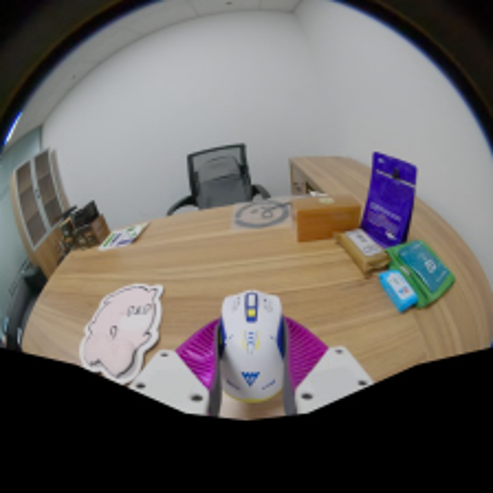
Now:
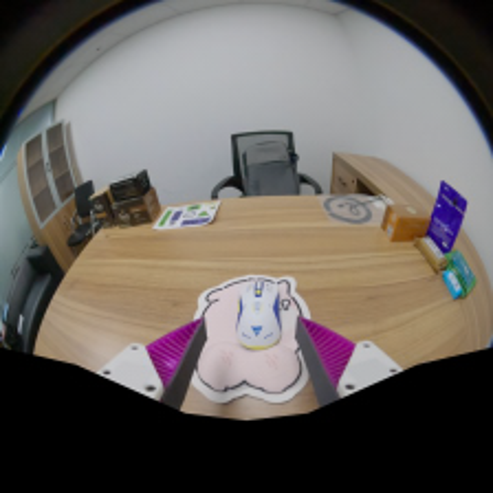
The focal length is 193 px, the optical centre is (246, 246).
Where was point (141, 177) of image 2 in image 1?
[89, 207]
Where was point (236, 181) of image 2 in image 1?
[193, 199]
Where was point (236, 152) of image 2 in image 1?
[192, 172]
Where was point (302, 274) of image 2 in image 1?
[174, 282]
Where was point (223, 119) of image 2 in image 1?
[184, 140]
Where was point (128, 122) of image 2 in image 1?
[103, 150]
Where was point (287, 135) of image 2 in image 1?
[239, 147]
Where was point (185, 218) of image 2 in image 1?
[121, 239]
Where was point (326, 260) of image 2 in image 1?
[202, 269]
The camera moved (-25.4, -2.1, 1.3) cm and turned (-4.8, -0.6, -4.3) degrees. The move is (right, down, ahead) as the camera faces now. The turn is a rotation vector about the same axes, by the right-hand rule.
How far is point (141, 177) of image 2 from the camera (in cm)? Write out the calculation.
In image 1: (89, 207)
Lens distortion: too large to triangulate
Depth by eye ≈ 52.1 cm
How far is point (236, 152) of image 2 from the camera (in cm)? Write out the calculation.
In image 1: (192, 172)
Lens distortion: too large to triangulate
Depth by eye ≈ 118.0 cm
